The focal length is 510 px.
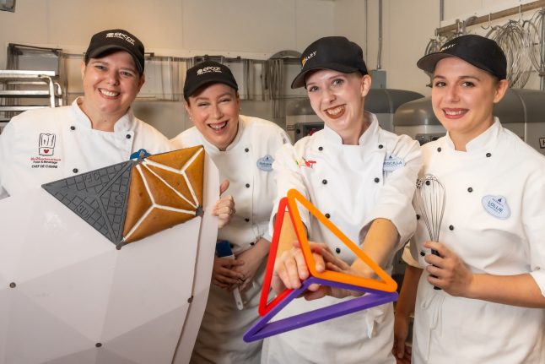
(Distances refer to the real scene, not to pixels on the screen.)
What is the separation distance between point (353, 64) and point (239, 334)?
1.15 meters

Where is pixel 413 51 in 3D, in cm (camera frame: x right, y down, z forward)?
(116, -107, 422)

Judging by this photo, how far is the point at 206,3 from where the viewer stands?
201 inches

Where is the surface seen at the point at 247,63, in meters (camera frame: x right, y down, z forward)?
(-0.25, -1.18, 5.13)

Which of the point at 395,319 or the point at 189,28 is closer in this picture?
the point at 395,319

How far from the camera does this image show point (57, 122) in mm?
1698

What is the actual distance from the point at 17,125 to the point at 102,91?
298 mm

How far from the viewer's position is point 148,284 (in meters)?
1.48

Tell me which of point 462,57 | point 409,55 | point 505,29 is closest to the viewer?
point 462,57

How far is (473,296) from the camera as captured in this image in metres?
1.26

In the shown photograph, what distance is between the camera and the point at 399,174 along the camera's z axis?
1411 millimetres

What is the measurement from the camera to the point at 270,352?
5.38ft

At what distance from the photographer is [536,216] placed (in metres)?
1.27

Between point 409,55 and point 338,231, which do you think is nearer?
point 338,231

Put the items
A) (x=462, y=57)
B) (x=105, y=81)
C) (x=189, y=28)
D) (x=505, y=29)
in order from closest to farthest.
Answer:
(x=462, y=57) < (x=105, y=81) < (x=505, y=29) < (x=189, y=28)

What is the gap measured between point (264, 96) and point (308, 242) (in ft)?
14.3

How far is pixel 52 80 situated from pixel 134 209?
313 centimetres

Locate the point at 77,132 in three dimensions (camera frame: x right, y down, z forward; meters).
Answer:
(-0.65, -0.16, 1.70)

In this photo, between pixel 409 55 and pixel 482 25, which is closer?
pixel 482 25

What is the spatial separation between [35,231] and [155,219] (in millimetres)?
318

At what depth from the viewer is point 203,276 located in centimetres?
156

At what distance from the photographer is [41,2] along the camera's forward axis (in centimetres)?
460

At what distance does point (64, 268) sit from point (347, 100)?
0.91 m
